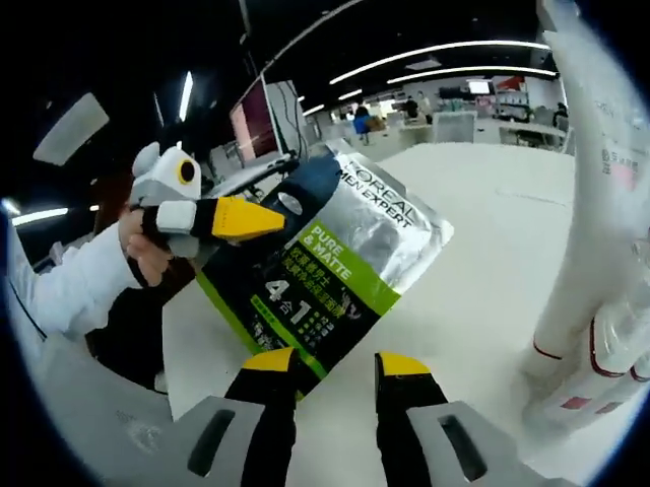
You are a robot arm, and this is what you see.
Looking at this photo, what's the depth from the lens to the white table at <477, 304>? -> 153 millimeters
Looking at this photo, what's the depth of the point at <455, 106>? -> 3388 millimeters
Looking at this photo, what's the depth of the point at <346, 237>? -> 133 millimeters
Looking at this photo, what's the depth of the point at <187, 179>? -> 169 millimeters
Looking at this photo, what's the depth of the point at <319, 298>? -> 127 millimeters
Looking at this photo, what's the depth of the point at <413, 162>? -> 597 millimeters
